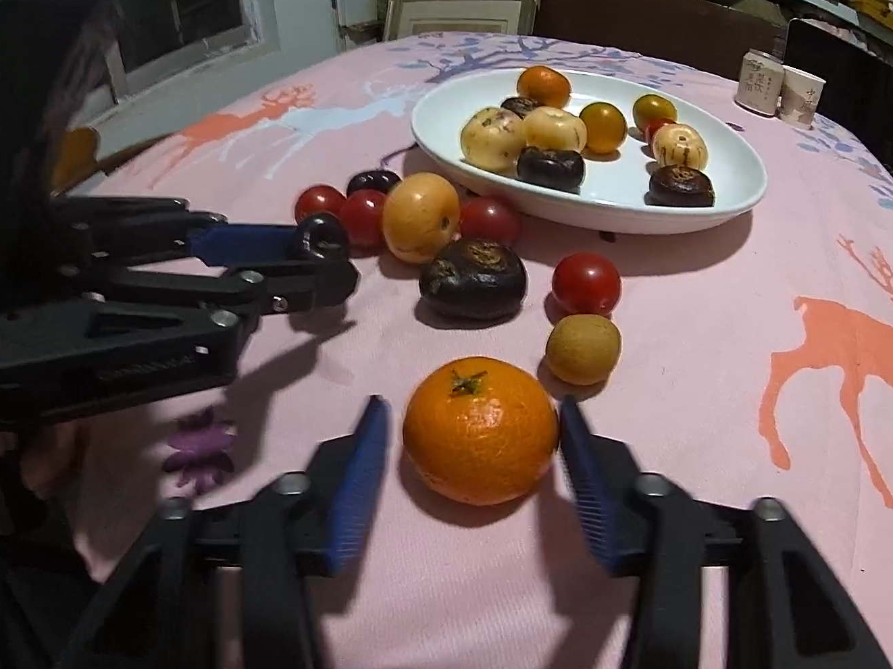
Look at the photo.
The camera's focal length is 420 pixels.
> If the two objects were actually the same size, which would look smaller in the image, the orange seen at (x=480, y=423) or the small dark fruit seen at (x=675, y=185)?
the small dark fruit
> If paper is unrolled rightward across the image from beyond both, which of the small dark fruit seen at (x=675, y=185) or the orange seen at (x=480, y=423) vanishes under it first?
the orange
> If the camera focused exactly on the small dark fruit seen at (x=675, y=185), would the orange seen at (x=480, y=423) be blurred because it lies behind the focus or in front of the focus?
in front of the focus
